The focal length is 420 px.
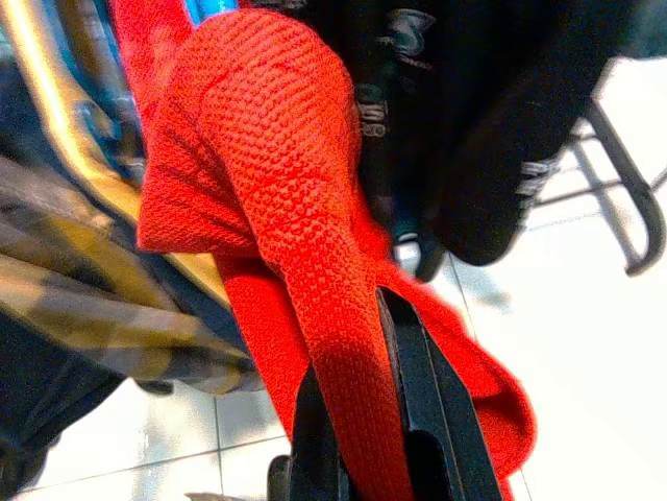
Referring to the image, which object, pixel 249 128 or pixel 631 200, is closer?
pixel 249 128

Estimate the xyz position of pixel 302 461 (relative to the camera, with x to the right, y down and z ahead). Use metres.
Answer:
(-0.004, 0.033, 0.062)

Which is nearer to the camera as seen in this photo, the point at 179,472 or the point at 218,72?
the point at 218,72

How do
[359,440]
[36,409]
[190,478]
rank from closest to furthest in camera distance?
[359,440], [36,409], [190,478]

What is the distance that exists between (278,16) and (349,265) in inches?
1.90

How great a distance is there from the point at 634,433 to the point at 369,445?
0.907 m

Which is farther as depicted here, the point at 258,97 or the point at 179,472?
the point at 179,472

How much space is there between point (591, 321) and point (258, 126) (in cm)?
92.3

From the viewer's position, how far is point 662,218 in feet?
2.762

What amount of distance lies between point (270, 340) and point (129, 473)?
0.947m

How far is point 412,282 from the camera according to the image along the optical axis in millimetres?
124

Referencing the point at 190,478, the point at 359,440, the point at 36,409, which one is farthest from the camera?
the point at 190,478

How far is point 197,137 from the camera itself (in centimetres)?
8.4

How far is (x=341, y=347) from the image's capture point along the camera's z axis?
0.064 m

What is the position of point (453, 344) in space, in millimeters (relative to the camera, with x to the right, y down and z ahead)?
(33, 28, 114)

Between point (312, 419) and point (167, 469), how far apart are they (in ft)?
3.115

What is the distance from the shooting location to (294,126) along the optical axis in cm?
7.2

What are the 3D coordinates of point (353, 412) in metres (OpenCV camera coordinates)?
(0.003, 0.026, 0.063)

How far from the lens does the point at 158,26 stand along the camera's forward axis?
4.76 inches

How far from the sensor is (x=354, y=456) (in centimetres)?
6.3

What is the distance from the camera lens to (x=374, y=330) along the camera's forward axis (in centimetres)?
6.7

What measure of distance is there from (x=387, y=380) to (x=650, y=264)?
0.979m

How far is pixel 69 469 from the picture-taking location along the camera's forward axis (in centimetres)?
87.4
